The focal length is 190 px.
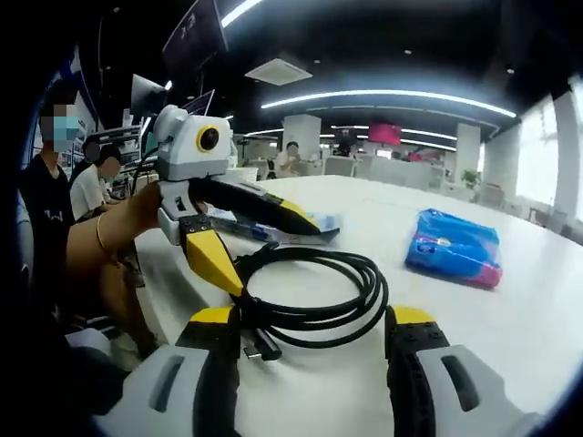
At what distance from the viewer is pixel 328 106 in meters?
4.652

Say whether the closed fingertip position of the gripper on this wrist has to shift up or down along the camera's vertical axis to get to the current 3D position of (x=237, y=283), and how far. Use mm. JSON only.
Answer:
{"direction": "up", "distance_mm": 20}

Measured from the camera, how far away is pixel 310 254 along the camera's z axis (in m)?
0.212

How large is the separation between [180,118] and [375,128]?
3.595 meters

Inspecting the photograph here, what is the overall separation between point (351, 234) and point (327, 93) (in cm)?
465.1

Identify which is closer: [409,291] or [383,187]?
[409,291]

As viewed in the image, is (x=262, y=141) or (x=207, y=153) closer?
(x=207, y=153)

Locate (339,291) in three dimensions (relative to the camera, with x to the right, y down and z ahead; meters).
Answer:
(0.026, 0.062, 0.164)

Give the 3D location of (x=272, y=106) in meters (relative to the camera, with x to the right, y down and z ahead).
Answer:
(-0.998, -3.096, 4.480)

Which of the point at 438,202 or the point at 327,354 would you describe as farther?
the point at 438,202

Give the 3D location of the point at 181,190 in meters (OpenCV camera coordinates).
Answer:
(-0.116, -0.028, 0.146)

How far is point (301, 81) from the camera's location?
3.357 meters

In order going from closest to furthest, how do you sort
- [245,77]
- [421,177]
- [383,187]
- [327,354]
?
[327,354]
[383,187]
[421,177]
[245,77]

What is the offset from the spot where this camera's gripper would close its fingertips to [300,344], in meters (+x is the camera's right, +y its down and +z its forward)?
(-0.017, 0.019, -0.027)

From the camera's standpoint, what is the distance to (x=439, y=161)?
4.335 m

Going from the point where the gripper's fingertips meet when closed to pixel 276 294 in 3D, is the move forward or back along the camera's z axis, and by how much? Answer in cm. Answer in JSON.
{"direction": "forward", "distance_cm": 2.8}

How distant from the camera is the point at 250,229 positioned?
254 millimetres

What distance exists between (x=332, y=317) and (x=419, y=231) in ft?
0.538

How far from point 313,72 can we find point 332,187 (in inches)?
139.08

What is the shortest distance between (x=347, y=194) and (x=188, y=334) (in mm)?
604

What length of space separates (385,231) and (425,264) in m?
0.129

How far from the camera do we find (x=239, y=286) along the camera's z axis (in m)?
0.102

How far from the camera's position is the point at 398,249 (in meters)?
0.249

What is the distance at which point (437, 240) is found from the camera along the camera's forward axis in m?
0.207

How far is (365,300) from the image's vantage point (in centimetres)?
13.8

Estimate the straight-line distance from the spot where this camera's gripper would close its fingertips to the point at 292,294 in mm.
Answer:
40

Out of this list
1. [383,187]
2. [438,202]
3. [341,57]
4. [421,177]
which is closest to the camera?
[438,202]
